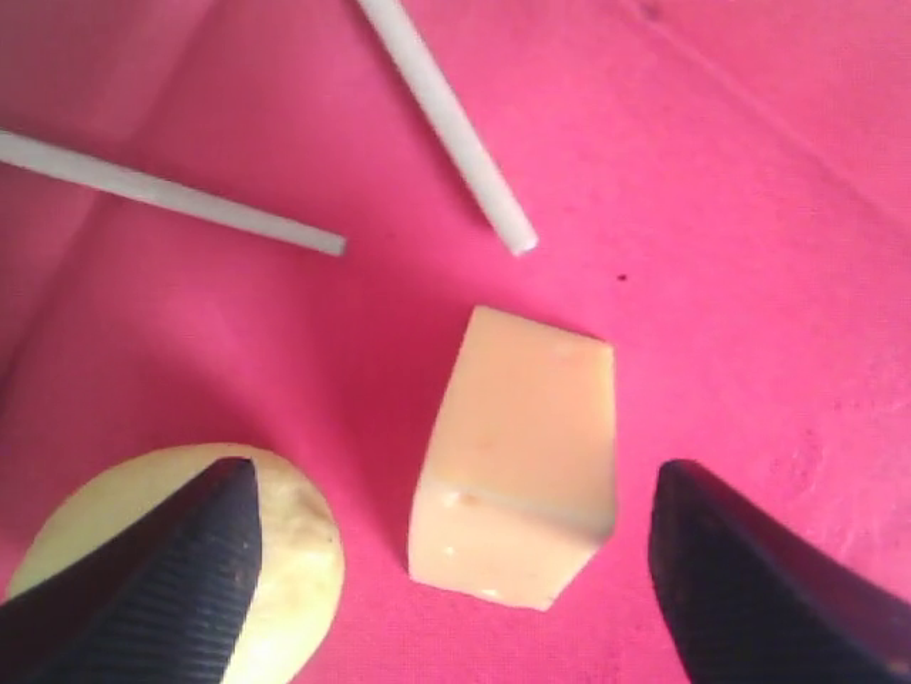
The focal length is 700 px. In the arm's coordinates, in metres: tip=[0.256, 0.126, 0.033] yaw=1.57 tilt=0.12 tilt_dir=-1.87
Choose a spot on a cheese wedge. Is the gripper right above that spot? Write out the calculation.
Cheese wedge: pixel (520, 448)
Where the gripper would land: (462, 507)
Gap right in the image ~ 0.009 m
Gap up in the image ~ 0.008 m
Image right, in the arm's axes = (cos(yaw), sin(yaw)) = (cos(1.57), sin(1.57)) = (0.001, 1.000)
Image up, in the arm's axes = (-sin(yaw), cos(yaw)) = (-1.000, 0.001)
Move = gap right * image right + gap up * image up = 0.009 * (0.001, 1.000) + 0.008 * (-1.000, 0.001) = (-0.008, 0.009) m
Target = tip + move = (0.256, 0.126) + (-0.008, 0.009) = (0.248, 0.135) m
Length of the move = sqrt((-0.008)**2 + 0.009**2) = 0.012 m
Lined up (within 0.02 m)? 0.012 < 0.02, so yes
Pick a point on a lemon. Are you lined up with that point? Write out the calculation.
Lemon: pixel (298, 560)
Where the gripper would land: (462, 507)
Gap right in the image ~ -0.033 m
Gap up in the image ~ -0.021 m
Image right, in the arm's axes = (cos(yaw), sin(yaw)) = (cos(1.57), sin(1.57)) = (0.001, 1.000)
Image up, in the arm's axes = (-sin(yaw), cos(yaw)) = (-1.000, 0.001)
Move = gap right * image right + gap up * image up = -0.033 * (0.001, 1.000) + (-0.021) * (-1.000, 0.001) = (0.021, -0.033) m
Target = tip + move = (0.256, 0.126) + (0.021, -0.033) = (0.277, 0.093) m
Length of the move = sqrt(0.021**2 + (-0.033)**2) = 0.039 m
Lined up (within 0.02 m)? 0.039 >= 0.02, so no
